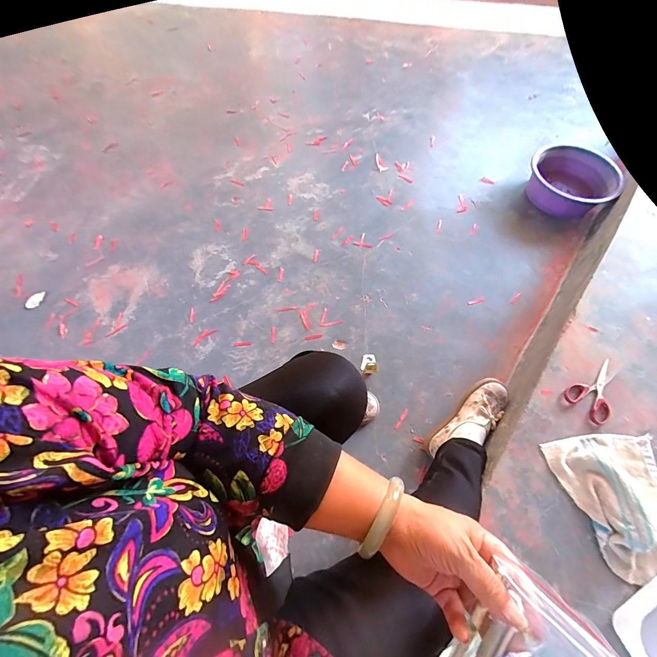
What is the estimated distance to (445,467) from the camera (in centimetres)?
61.2

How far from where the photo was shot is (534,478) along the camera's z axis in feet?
1.956

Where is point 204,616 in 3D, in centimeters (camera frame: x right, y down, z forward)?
(-8.1, 18.8, 20.9)

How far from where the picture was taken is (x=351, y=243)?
1.054 m

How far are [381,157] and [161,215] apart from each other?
818mm

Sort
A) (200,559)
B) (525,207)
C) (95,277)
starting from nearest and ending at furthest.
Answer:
(200,559) < (95,277) < (525,207)

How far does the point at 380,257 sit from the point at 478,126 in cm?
90.7

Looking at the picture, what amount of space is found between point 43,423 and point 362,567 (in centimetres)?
41.8

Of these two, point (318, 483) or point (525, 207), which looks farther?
point (525, 207)

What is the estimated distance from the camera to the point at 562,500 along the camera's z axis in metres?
0.580

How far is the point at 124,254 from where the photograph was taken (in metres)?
1.102

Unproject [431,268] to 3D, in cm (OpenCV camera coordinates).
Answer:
(32.9, -19.1, 102.4)

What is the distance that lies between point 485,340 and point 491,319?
0.262 ft

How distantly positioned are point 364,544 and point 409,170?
48.77 inches

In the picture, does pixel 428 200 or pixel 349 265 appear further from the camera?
pixel 428 200

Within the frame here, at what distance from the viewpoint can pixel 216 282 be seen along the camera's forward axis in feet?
3.288

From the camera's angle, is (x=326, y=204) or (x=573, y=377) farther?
(x=326, y=204)

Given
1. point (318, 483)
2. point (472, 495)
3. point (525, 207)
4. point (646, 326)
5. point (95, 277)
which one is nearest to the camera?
point (318, 483)

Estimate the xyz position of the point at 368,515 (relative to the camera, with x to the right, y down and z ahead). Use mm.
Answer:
(35, 164, 281)

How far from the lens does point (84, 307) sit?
99.2 cm

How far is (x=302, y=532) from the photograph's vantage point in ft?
2.385

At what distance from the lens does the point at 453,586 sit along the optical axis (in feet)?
0.930

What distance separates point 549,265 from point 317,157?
89.9 centimetres
